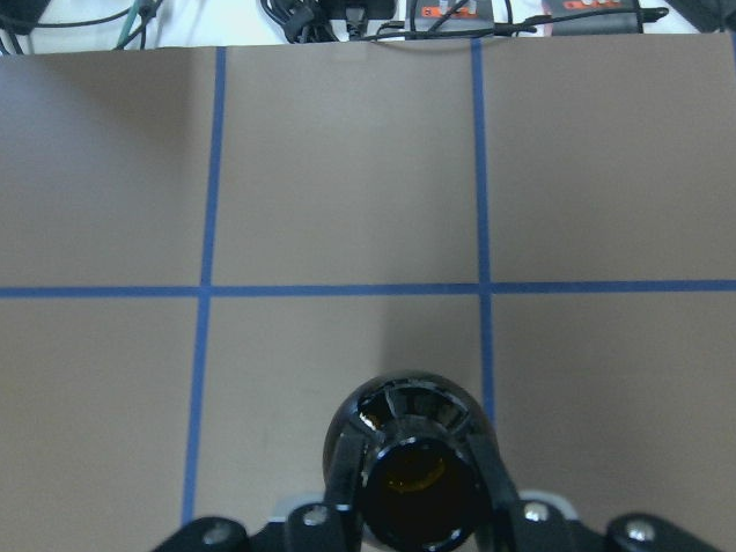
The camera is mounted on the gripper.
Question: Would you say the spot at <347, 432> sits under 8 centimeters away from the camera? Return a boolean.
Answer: false

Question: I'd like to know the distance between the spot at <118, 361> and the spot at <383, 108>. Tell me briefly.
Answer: 33.5 centimeters

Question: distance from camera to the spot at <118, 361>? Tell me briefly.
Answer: 47.3 centimeters.

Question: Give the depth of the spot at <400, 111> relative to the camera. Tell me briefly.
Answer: I'd say 51.0 centimeters.

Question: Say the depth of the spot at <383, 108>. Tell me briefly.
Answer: It's roughly 51.2 centimeters from the lens.

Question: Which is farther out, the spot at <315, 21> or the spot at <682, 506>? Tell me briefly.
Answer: Looks like the spot at <315, 21>.

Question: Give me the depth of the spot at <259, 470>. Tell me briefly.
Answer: I'd estimate 44.7 centimeters.

